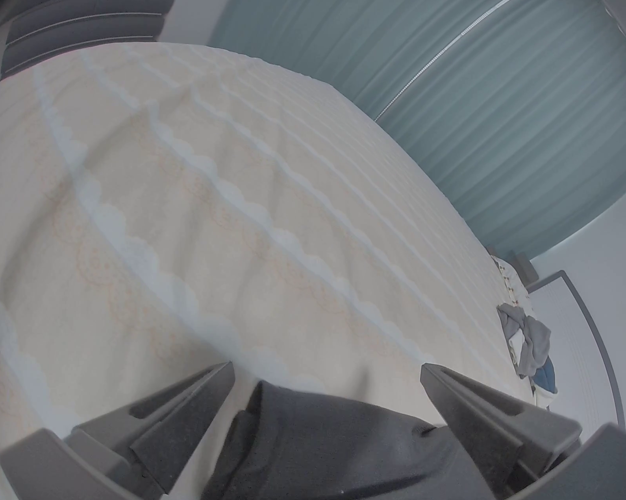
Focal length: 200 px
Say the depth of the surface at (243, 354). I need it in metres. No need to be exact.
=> 0.09
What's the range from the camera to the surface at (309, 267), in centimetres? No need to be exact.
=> 14
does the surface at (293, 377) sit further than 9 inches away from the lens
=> No.
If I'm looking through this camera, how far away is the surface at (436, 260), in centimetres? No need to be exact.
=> 31
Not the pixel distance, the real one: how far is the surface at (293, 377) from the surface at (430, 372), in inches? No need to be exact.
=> 3
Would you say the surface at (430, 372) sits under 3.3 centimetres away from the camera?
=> No.
